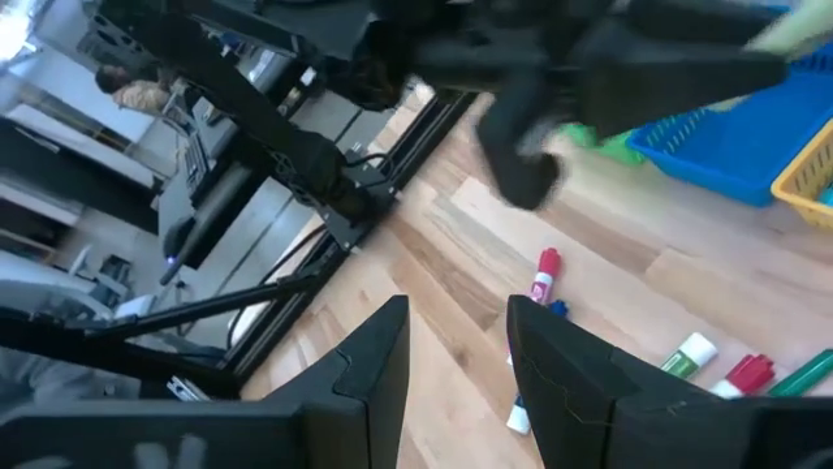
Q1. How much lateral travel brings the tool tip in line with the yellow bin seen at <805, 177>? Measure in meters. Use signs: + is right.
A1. 0.250

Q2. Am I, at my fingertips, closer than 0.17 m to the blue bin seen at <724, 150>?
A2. No.

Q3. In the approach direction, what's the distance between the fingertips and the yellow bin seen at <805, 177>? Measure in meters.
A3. 0.184

